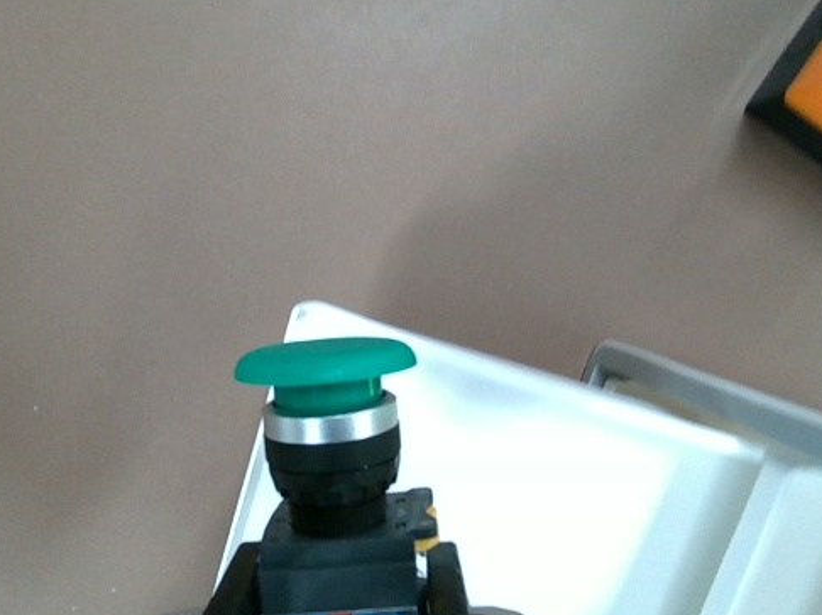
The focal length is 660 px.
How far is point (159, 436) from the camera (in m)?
0.348
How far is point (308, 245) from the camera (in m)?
0.334
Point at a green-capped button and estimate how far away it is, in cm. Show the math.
Pixel: (320, 377)
Endpoints: (244, 382), (393, 372)
Span in the image = sqrt((393 - 244)**2 + (382 - 372)**2) = 149 px
Actual span ~ 3.0 cm
Distance = focal length * actual span / span in the image = 660 * 3.0 / 149 = 13.3 cm
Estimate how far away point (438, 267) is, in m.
0.338
